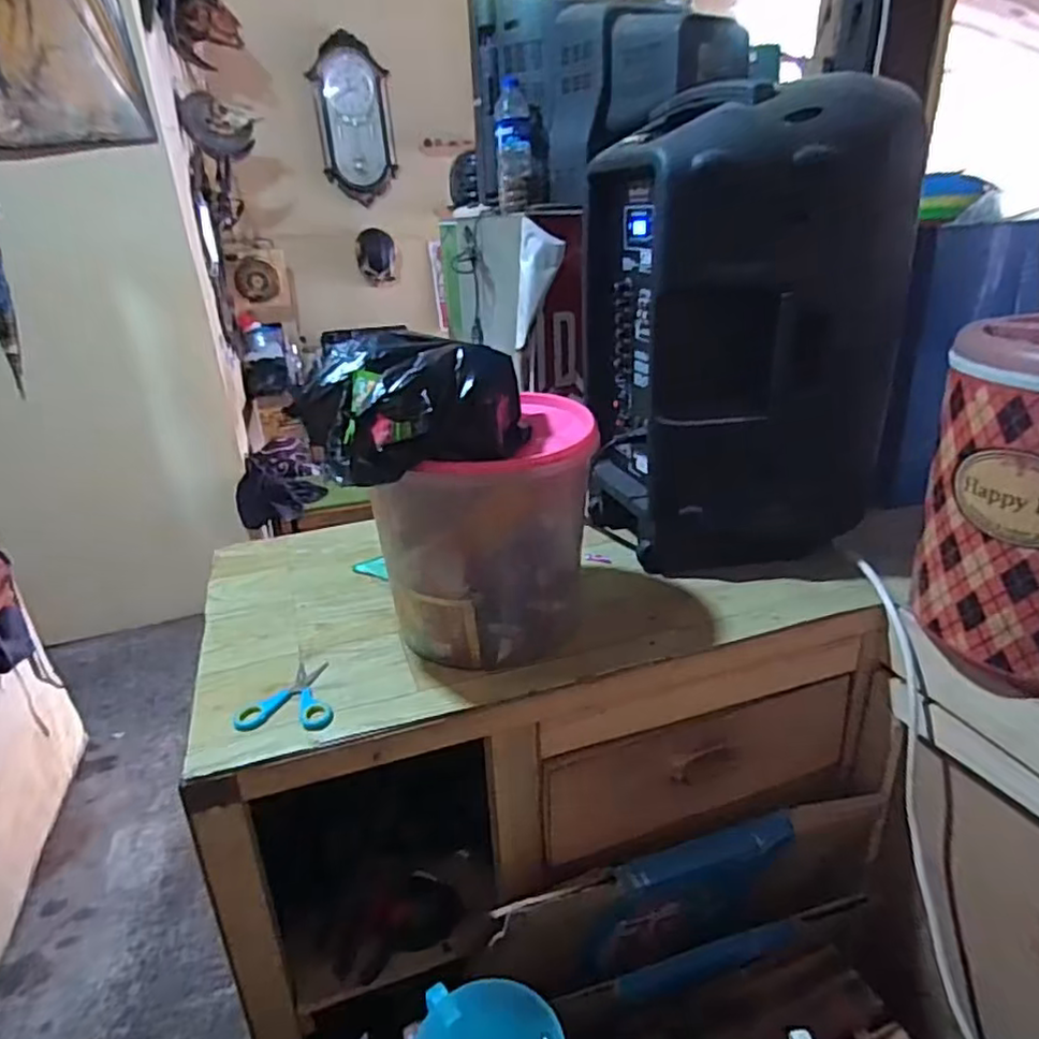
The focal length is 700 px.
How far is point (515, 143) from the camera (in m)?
1.347
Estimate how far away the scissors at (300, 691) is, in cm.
72.2
